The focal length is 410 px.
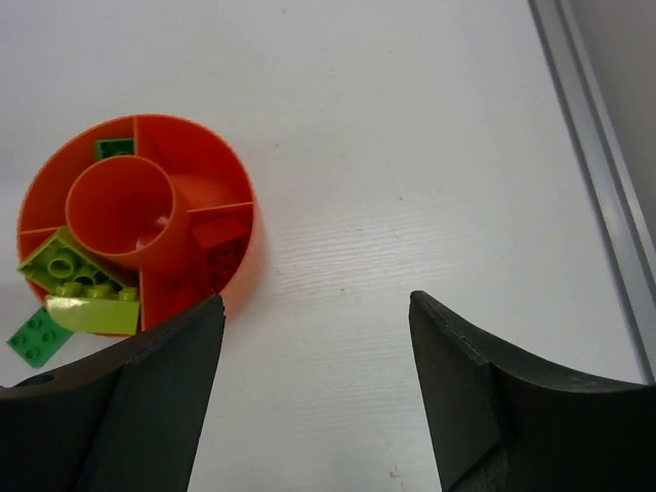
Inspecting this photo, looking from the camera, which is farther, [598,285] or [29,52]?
[29,52]

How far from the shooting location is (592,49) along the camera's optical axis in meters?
0.444

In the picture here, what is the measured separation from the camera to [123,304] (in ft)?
0.758

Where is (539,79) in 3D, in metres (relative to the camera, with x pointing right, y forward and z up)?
(0.214, 0.410, 0.173)

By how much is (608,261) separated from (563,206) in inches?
2.51

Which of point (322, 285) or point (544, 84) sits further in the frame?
point (544, 84)

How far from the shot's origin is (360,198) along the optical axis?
14.42 inches

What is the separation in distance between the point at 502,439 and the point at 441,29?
1.463ft

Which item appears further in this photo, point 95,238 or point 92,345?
point 92,345

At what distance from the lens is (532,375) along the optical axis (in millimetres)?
72

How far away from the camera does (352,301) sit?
0.342 metres

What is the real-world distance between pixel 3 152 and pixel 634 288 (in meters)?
0.590

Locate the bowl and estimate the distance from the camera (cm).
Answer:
[249, 256], 25.5 cm

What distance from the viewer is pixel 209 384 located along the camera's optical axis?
132mm

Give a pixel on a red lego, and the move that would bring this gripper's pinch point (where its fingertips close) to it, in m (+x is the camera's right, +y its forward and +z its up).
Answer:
(219,238), offset (-0.064, 0.104, 0.026)

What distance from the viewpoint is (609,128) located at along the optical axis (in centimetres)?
41.9

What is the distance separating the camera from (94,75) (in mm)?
385

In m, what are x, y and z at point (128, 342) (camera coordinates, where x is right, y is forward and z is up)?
(-0.049, 0.098, -0.023)

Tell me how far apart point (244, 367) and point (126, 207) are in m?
0.151
